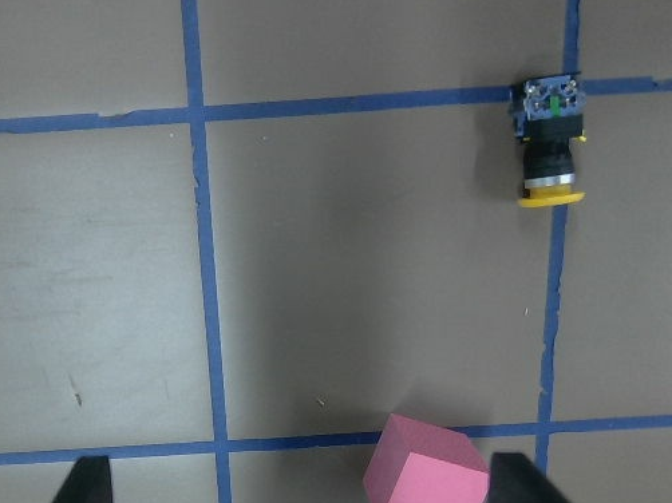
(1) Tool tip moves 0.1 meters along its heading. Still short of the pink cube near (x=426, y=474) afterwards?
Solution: yes
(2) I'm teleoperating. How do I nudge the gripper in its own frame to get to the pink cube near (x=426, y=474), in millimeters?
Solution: right 93, down 111, forward 224
